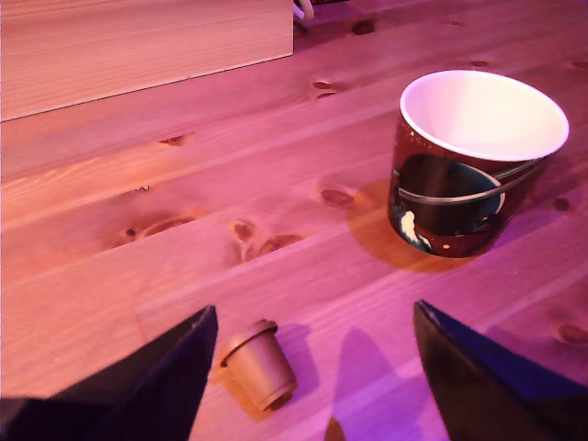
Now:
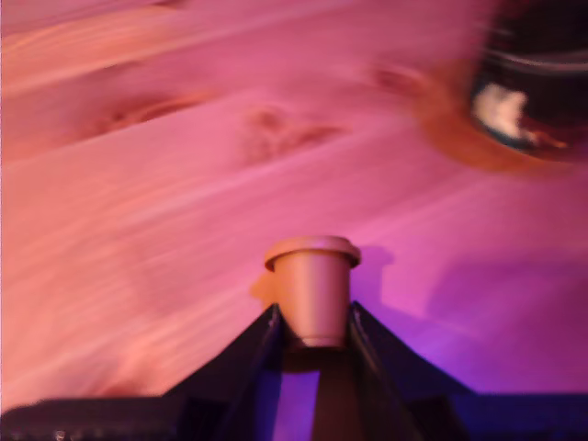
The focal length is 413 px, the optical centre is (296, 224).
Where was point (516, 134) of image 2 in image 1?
[416, 239]
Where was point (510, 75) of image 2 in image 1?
[403, 202]
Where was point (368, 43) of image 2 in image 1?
[317, 168]
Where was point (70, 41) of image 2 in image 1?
[96, 173]
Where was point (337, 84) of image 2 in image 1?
[293, 201]
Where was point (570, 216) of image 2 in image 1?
[455, 298]
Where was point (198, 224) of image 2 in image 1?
[188, 311]
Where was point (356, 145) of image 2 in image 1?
[305, 248]
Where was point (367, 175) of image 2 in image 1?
[311, 270]
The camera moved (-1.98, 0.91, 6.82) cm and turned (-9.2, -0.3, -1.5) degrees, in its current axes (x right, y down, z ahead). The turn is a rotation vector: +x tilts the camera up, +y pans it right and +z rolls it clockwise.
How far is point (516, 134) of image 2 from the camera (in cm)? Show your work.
Same point in image 1: (416, 239)
Lens distortion: small
With the camera's turn undone = (416, 239) rotated by (9.2, 0.3, 1.5) degrees = (420, 176)
Disparity in x = 420 − 516 = -96 px
Pixels from centre = 420 − 296 = 124 px
Depth = (focal length × move right − pixels from centre × move ahead) / disparity = (413 × (-1.98) − 124 × 6.82) / (-96) = (-817.74 − 845.68) / (-96) = -1663.42 / (-96) = 17.3 cm
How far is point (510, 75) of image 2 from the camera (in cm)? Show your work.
Same point in image 1: (403, 202)
Lens distortion: small
With the camera's turn undone = (403, 202) rotated by (9.2, 0.3, 1.5) degrees = (409, 137)
Disparity in x = 409 − 510 = -101 px
Pixels from centre = 409 − 296 = 113 px
Depth = (focal length × move right − pixels from centre × move ahead) / disparity = (413 × (-1.98) − 113 × 6.82) / (-101) = (-817.74 − 770.66) / (-101) = -1588.4 / (-101) = 15.7 cm
